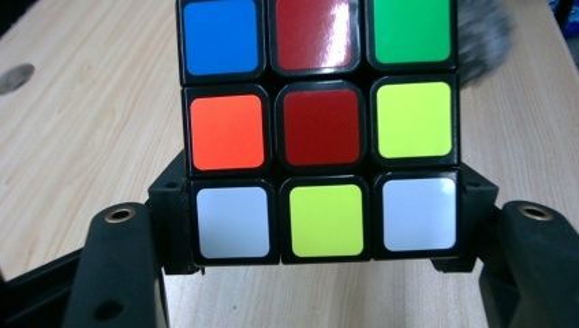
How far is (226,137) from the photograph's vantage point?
0.070 m

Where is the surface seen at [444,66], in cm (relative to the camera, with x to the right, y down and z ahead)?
(3.5, -2.2, 6.7)

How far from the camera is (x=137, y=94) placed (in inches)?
10.65

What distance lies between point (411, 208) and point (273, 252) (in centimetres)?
3.5

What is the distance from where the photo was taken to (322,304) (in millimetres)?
152

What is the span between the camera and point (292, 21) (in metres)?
0.067

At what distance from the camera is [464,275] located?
0.481ft

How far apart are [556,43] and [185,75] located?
267 mm

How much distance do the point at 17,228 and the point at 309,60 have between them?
262mm

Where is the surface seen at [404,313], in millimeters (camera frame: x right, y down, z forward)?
(56, 73, 143)

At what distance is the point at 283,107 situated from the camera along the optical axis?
0.226 ft

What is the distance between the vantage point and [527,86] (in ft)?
0.645

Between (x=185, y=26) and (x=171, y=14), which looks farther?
(x=171, y=14)

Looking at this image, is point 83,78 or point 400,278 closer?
point 400,278

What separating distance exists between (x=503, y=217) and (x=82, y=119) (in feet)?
1.031

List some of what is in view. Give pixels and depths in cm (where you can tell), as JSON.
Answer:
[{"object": "cloth", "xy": [485, 41]}, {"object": "cube", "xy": [321, 130], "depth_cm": 6.9}]

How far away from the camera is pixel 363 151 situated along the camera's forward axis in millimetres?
70

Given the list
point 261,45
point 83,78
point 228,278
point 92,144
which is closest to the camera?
point 261,45
